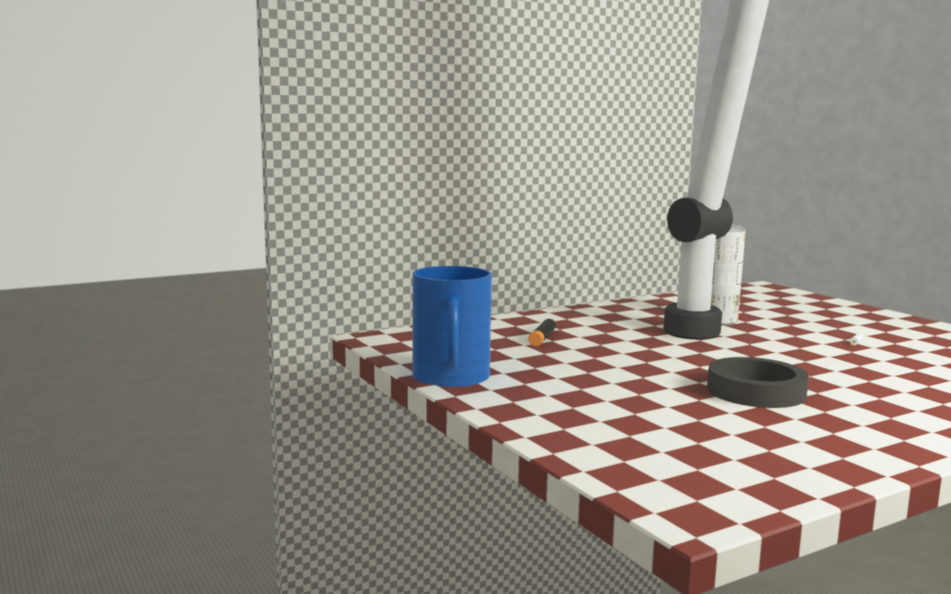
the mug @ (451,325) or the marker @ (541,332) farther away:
The marker
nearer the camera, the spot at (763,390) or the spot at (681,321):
The spot at (763,390)
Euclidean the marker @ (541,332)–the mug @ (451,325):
23.9 centimeters
